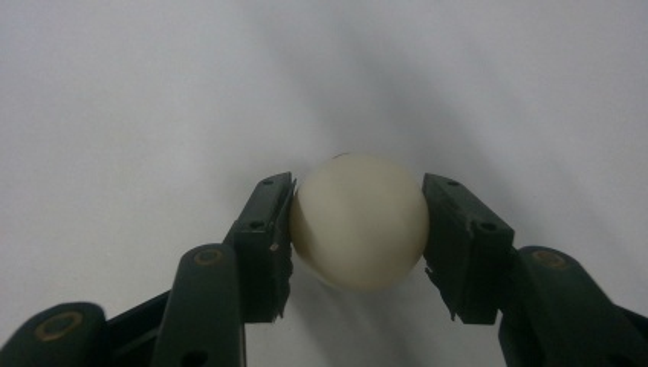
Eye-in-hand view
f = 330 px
For the off-white ball seen at column 358, row 210, the width is 3.2 centimeters.
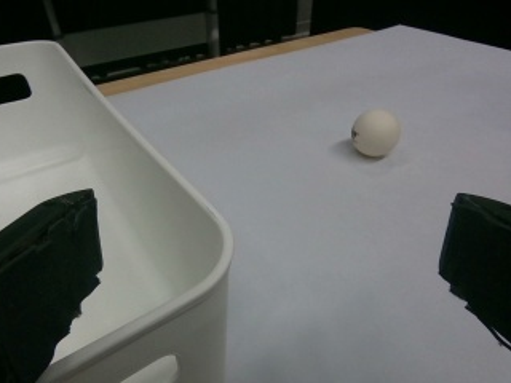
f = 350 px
For the small white ball seen at column 376, row 131, the width is 3.9 centimeters.
